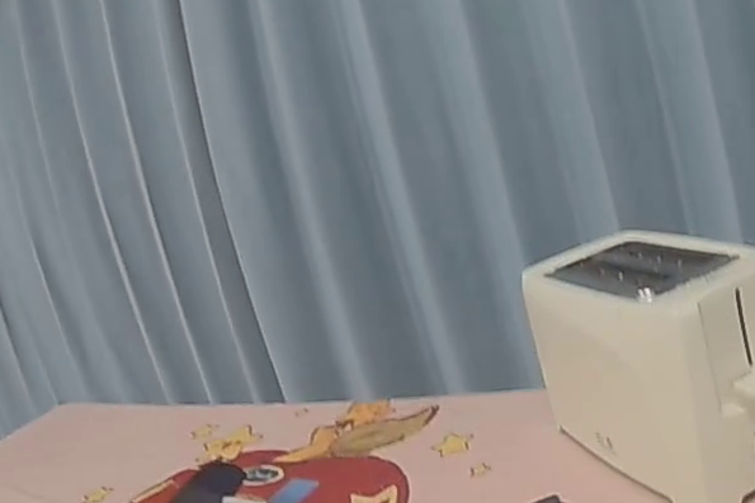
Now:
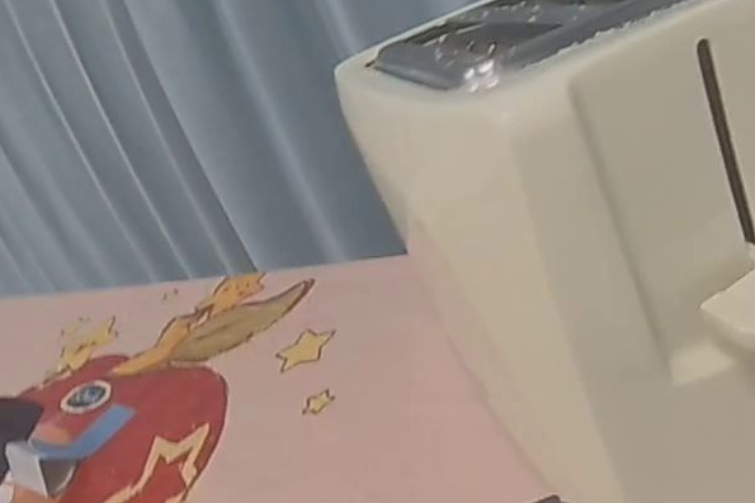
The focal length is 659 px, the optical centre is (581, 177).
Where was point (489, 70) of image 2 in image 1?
[648, 292]
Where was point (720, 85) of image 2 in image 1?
[743, 309]
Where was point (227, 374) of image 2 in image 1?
[394, 459]
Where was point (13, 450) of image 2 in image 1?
[229, 501]
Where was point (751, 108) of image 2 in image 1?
[752, 313]
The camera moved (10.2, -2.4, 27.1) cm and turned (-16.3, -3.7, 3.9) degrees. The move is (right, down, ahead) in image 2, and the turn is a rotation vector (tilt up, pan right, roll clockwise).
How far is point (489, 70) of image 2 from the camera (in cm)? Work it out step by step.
In image 1: (648, 292)
Lens distortion: small
Corrected for the turn = (648, 292) rotated by (16.3, 3.7, -3.9) degrees = (692, 97)
Parallax in x = 692 - 489 = 203 px
Pixels from centre = 692 - 581 = 111 px
Depth = (focal length * move right - pixels from centre * move ahead) / parallax = (659 * 10.2 - 111 * 27.1) / 203 = (6721.8 - 3008.1) / 203 = 3713.7 / 203 = 18.3 cm
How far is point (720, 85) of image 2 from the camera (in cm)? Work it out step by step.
In image 1: (743, 309)
Lens distortion: small
Corrected for the turn = (743, 309) rotated by (16.3, 3.7, -3.9) degrees = (789, 108)
Parallax in x = 789 - 720 = 69 px
Pixels from centre = 789 - 581 = 208 px
Depth = (focal length * move right - pixels from centre * move ahead) / parallax = (659 * 10.2 - 208 * 27.1) / 69 = (6721.8 - 5636.8) / 69 = 1085 / 69 = 15.7 cm
